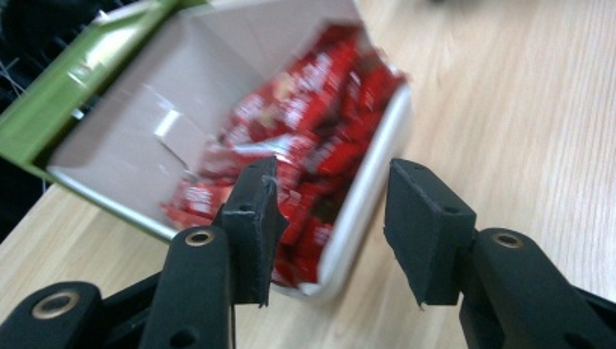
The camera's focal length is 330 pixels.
the surface at (375,234) depth:
7.9 in
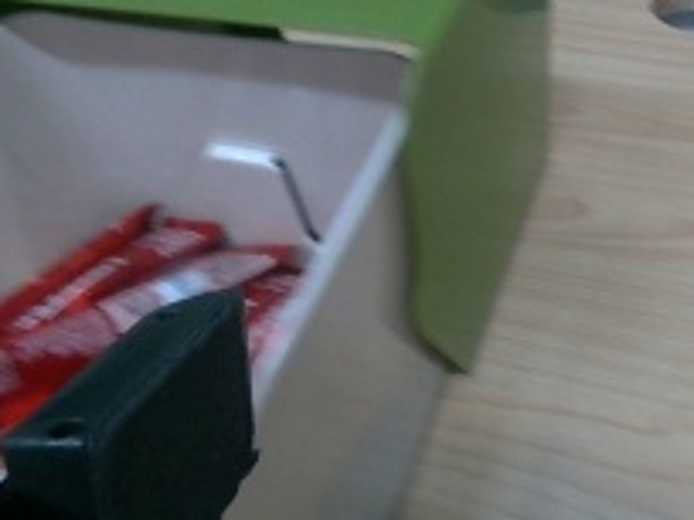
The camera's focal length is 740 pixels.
the surface at (175,443) depth:
3.0 in
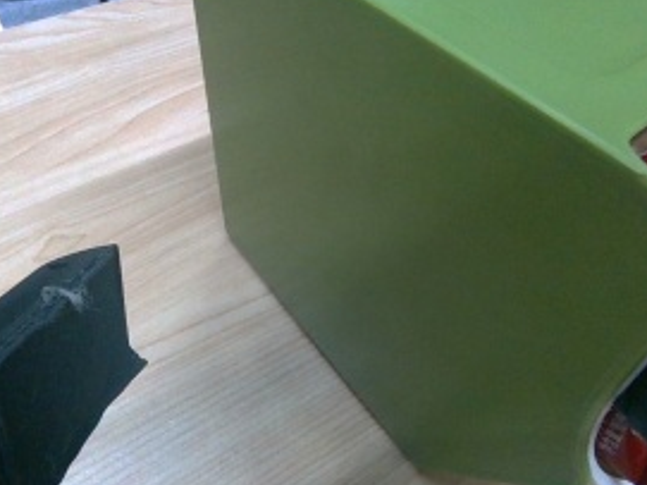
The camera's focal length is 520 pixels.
the surface at (22,27) depth:
12.6 in
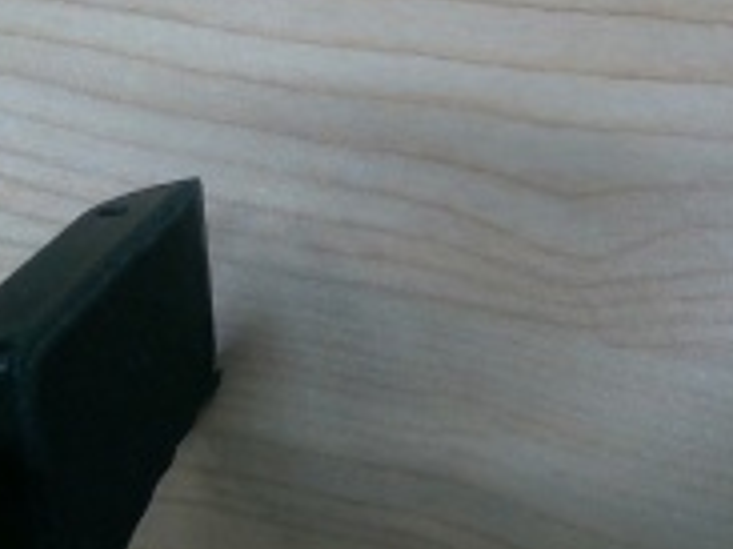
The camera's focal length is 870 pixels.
the surface at (418,54) depth:
4.8 in
